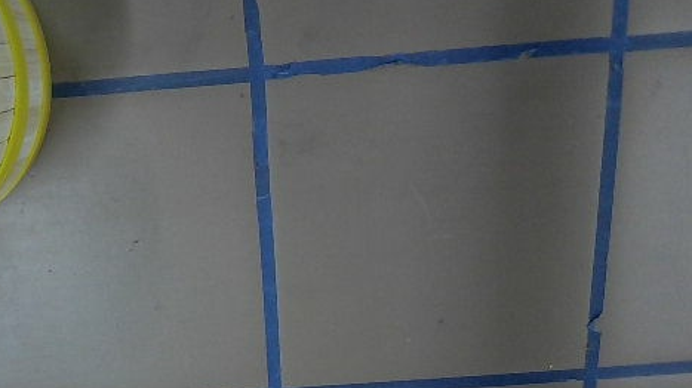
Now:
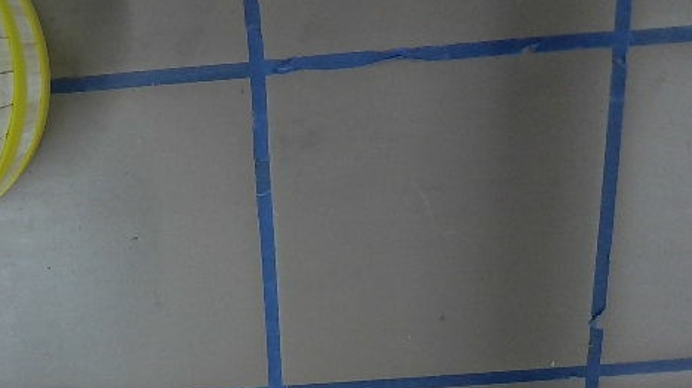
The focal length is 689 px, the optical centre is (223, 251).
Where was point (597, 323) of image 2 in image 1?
[595, 326]
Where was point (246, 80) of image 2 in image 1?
[246, 85]
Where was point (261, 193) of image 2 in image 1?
[260, 196]
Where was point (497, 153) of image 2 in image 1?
[494, 157]
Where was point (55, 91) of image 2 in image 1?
[56, 95]
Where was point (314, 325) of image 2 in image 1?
[313, 327]
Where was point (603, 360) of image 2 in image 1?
[601, 363]
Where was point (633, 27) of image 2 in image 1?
[630, 32]
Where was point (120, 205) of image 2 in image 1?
[121, 208]
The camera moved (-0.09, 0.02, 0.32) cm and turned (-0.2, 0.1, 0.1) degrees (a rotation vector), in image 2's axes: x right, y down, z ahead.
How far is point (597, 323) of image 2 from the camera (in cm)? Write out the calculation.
Same point in image 1: (595, 326)
Lens distortion: small
With the camera's turn undone = (595, 326) rotated by (0.2, -0.1, -0.1) degrees = (593, 323)
Parallax in x = 593 - 597 = -4 px, too small to triangulate
Depth by eye ≈ 50.0 cm
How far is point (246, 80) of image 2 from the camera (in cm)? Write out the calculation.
Same point in image 1: (246, 85)
Lens distortion: small
With the camera's turn undone = (246, 85) rotated by (0.2, -0.1, -0.1) degrees = (245, 82)
Parallax in y = 82 - 80 = 2 px, too small to triangulate
Depth by eye ≈ 45.5 cm
